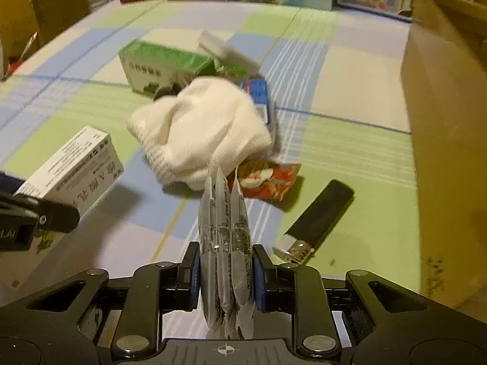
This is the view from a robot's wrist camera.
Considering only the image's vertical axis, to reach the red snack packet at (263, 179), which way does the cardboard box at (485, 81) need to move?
down
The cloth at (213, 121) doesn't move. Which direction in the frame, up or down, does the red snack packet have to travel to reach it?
up
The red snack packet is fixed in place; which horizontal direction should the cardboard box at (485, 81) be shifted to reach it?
left
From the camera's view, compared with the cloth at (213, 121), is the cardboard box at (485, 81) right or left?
right
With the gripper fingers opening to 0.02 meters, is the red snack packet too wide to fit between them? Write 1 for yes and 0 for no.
1
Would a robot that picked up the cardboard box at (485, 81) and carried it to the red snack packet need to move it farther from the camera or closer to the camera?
farther
